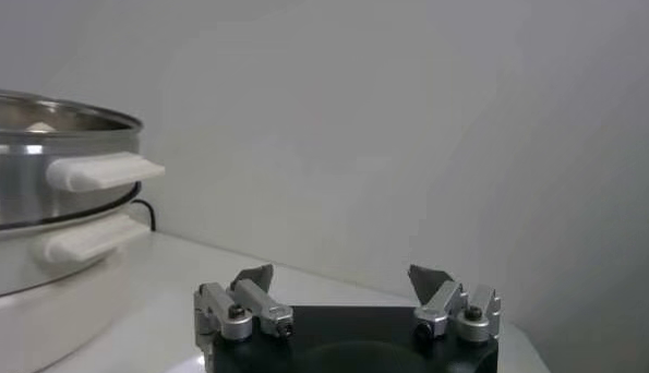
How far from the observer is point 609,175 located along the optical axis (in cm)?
50.1

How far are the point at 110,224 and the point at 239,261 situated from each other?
0.290m

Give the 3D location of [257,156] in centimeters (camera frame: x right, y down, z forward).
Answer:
(-11.0, -5.0, 60.0)

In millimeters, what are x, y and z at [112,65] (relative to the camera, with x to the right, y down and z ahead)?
(-366, -208, 624)

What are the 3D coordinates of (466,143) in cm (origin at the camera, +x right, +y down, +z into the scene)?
(20.9, -6.3, 53.2)

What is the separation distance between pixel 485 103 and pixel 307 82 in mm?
266

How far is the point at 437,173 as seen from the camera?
0.547m

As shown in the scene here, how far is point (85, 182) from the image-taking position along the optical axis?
273 mm

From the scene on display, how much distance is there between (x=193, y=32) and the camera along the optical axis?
23.10 inches

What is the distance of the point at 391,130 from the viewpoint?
0.550 m

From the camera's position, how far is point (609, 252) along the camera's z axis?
51.9cm

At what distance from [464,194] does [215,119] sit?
0.416 metres

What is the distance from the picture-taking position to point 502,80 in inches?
19.99

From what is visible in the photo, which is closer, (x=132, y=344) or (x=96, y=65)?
(x=132, y=344)

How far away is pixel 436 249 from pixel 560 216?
0.182 metres

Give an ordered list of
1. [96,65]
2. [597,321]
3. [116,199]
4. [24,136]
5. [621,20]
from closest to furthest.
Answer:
[24,136] < [116,199] < [621,20] < [597,321] < [96,65]

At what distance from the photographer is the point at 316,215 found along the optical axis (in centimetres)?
59.7

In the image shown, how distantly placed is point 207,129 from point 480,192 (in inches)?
17.65

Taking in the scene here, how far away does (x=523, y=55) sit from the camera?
0.497 m

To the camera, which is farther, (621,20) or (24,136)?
(621,20)

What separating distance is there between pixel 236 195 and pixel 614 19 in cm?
59.8

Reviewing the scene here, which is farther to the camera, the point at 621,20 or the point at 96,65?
the point at 96,65

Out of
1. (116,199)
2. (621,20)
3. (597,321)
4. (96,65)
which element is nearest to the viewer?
(116,199)
